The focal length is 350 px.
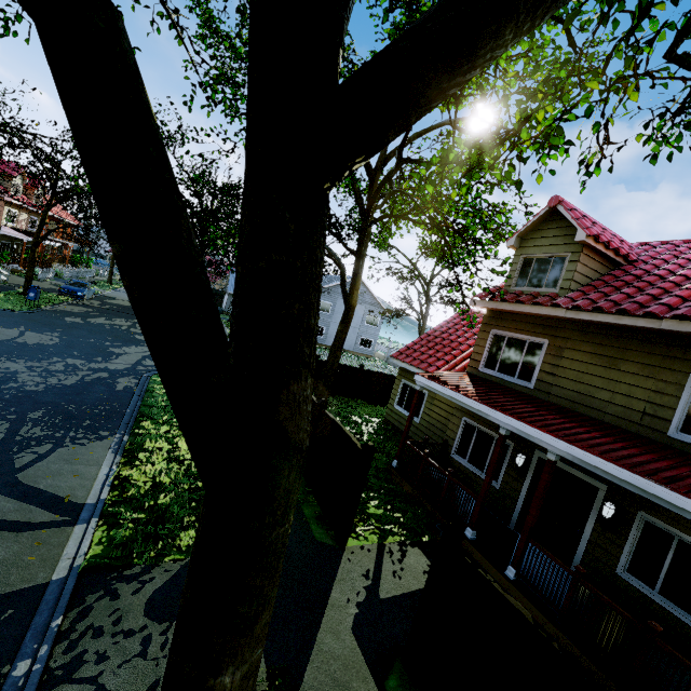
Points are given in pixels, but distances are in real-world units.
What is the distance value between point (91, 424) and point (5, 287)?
23.2m

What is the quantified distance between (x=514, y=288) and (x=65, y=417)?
1357 cm

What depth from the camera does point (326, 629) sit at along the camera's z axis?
17.4 ft

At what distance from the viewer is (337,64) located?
68.3 inches

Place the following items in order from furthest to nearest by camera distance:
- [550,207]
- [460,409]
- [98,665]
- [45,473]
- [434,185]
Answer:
[460,409]
[550,207]
[45,473]
[434,185]
[98,665]

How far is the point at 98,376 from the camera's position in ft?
43.3

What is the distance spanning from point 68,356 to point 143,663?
13969mm

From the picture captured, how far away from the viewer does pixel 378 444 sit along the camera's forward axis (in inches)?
545

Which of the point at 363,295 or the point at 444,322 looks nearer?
the point at 444,322

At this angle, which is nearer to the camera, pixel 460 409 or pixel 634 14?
pixel 634 14

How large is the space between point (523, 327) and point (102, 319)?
84.2 ft

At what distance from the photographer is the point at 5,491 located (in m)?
6.36

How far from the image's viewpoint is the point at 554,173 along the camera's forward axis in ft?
18.0

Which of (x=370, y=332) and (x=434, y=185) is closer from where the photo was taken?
(x=434, y=185)

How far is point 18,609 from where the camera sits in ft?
14.8

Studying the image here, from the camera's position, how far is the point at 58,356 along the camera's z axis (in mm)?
14023

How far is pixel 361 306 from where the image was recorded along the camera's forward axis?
43562mm

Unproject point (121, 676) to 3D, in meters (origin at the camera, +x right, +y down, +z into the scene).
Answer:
(-2.63, 3.89, 4.06)

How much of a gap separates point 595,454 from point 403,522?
4.72 m

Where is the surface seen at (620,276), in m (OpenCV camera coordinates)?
(7.40, -1.85, 9.30)

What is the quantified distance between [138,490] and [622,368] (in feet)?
35.7

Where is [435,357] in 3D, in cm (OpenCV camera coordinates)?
(382, 53, 1463)

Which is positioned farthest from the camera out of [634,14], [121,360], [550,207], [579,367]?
[121,360]
